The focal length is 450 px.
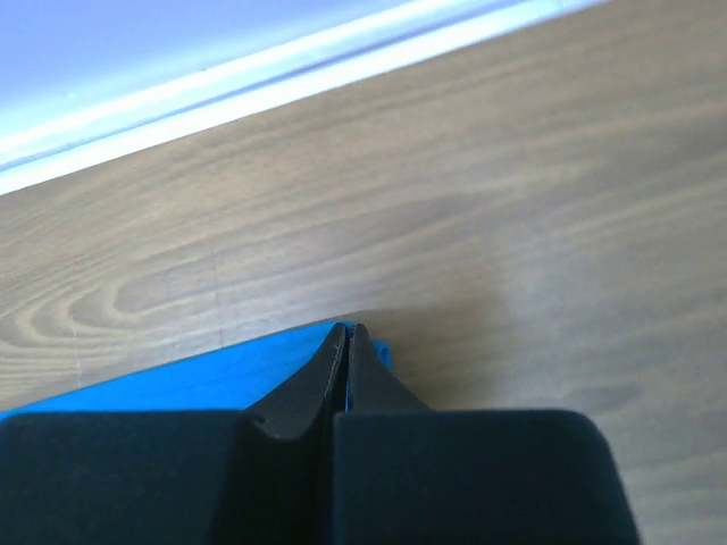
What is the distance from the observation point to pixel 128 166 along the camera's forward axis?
0.621 ft

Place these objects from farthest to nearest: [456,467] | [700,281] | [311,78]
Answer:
[311,78], [700,281], [456,467]

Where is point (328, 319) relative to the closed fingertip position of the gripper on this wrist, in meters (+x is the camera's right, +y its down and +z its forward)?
(-0.008, -0.003, 0.020)

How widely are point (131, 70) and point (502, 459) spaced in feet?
0.692

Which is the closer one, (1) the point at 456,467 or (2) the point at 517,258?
(1) the point at 456,467

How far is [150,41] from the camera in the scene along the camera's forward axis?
0.568 feet

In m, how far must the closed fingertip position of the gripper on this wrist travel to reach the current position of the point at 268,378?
0.044

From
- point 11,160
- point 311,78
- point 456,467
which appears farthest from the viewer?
point 11,160

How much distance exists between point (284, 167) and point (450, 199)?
6.6 centimetres

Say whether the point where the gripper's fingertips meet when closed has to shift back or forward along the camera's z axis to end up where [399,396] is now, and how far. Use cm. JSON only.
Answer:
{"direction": "back", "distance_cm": 6.2}

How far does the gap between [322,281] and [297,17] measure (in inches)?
4.04

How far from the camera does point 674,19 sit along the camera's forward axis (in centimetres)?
15.1

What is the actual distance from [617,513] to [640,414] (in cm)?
14.2

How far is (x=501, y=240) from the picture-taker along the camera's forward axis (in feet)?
0.519

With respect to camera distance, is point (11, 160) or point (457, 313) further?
point (11, 160)

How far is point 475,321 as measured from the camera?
0.158 meters

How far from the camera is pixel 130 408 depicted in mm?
183

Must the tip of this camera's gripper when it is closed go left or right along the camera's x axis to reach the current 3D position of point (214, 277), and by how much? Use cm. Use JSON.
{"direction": "left", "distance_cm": 5.5}

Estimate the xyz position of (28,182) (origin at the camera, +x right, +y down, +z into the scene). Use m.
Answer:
(-0.153, -0.042, 0.199)

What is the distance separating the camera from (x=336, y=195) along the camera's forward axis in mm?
171

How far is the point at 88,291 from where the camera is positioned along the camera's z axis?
19.0 centimetres

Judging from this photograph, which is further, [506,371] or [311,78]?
[311,78]

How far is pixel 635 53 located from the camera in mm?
152

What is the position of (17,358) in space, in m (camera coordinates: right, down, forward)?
(-0.156, 0.037, 0.196)

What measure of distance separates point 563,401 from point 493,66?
12.2 centimetres

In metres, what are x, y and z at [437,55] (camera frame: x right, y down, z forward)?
(0.027, -0.083, 0.166)

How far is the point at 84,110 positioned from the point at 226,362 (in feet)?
0.422
